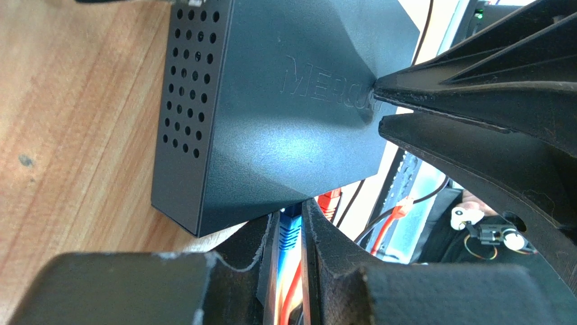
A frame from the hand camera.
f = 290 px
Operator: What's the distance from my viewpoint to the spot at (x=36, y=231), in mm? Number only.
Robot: 72
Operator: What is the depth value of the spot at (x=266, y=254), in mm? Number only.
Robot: 78
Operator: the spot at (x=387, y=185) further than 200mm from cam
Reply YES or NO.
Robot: YES
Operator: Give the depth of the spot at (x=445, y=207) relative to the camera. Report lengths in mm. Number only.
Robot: 875
